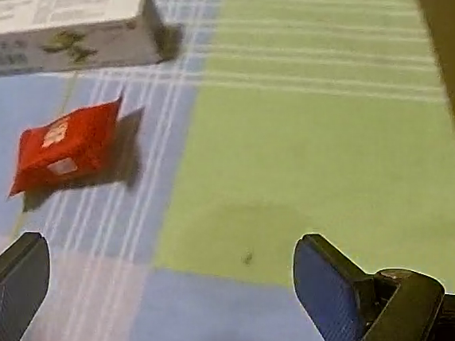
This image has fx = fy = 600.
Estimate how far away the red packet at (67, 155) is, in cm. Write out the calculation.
Real size ≈ 3.1 cm
Endpoints: (56, 119), (75, 179)
Size in pixels = √((75 − 56)² + (179 − 119)²) = 63 px
Depth = focal length × real size ÷ size in pixels = 600 × 3.1 ÷ 63 = 29.5 cm
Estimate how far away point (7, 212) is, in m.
0.297
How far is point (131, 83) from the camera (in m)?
0.319
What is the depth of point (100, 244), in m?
0.274
